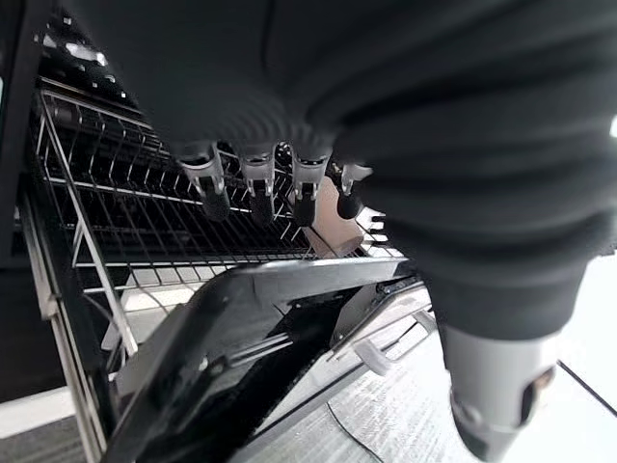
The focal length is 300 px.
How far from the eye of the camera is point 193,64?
7.1 centimetres

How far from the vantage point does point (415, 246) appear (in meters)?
0.08

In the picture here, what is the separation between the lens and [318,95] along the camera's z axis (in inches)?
2.75

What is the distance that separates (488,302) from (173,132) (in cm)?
9.9

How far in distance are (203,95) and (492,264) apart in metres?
0.08

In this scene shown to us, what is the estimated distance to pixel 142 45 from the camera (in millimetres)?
64

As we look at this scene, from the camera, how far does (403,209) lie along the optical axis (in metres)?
0.08

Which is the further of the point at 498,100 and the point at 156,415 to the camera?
the point at 156,415

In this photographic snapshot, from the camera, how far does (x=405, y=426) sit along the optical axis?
0.88 meters

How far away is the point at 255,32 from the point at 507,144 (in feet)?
0.18

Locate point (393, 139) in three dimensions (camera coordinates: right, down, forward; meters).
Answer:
(0.018, -0.025, 0.069)

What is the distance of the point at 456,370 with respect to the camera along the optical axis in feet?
0.36

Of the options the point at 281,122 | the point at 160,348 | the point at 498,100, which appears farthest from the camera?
the point at 160,348

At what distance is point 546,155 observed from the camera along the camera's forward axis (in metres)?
0.06

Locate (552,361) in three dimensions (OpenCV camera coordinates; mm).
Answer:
(78, 37, 99)

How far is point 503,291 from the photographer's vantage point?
7.5cm

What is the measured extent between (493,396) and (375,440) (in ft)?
2.74

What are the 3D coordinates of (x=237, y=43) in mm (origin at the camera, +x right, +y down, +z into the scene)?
(-17, -44, 66)

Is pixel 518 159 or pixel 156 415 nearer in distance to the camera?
pixel 518 159

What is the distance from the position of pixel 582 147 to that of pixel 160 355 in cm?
16.1

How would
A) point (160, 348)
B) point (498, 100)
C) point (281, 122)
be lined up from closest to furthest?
point (498, 100) < point (281, 122) < point (160, 348)

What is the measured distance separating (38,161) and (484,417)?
38.2 centimetres
